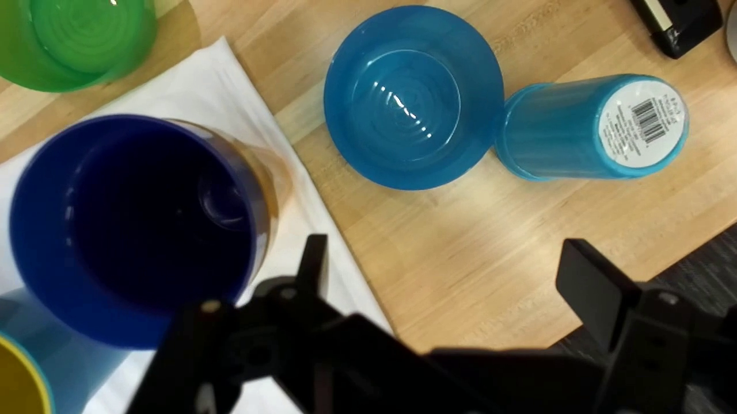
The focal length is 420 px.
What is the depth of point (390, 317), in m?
0.350
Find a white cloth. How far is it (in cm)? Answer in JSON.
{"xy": [345, 269], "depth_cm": 34.2}
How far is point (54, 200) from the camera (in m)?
0.161
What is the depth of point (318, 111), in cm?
32.7
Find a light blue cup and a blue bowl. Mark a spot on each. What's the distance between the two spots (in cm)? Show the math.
Light blue cup: pixel (564, 129), depth ~ 23.7 cm
Blue bowl: pixel (414, 98), depth ~ 32.4 cm
Offset across the image ~ 8.5 cm
Depth offset = 32.4 - 23.7 = 8.7 cm
Straight-line distance = sqrt(offset across the image**2 + depth offset**2) = sqrt(8.5**2 + 8.7**2) = 12.2 cm
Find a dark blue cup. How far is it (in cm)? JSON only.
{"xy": [132, 230], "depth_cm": 21.0}
